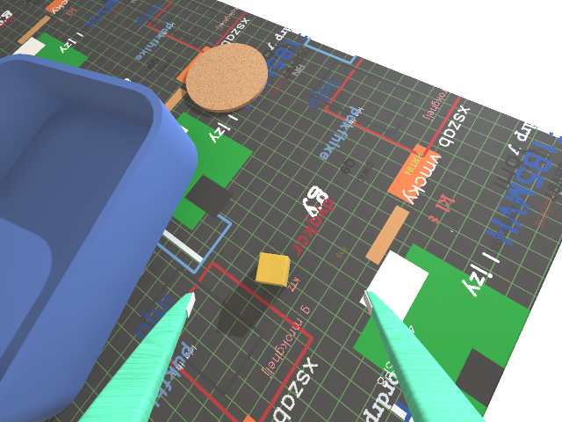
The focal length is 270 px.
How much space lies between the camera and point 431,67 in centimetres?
105.6

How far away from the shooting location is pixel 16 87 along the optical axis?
0.278 meters

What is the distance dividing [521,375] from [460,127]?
0.834 meters

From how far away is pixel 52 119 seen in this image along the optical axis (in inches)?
12.35

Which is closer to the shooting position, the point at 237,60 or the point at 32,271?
the point at 32,271

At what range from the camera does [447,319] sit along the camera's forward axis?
0.203 meters

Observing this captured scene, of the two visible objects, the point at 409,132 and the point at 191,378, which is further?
the point at 409,132

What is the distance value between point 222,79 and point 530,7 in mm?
1475

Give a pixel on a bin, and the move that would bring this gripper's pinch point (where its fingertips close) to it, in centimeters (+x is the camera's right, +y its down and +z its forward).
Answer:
(55, 208), offset (-22.5, -5.5, 10.4)

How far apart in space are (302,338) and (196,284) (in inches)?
3.91

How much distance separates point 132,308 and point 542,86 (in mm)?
1392

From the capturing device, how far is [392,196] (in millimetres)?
238

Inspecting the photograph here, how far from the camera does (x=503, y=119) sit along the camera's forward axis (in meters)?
0.248

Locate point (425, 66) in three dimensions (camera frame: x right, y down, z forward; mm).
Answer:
(561, -561, 1061)

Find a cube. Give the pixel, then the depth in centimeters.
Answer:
(273, 269), 20.9 centimeters

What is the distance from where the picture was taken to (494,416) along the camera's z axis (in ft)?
2.294

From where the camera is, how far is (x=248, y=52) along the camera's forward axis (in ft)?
1.007

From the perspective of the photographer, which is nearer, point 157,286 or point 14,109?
point 157,286

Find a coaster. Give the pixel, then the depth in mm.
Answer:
[226, 77], 299 mm

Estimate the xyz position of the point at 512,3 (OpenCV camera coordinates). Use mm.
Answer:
(934, -834, 1103)
